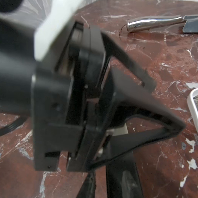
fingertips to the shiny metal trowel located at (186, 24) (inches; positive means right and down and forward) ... +8, -4, +11
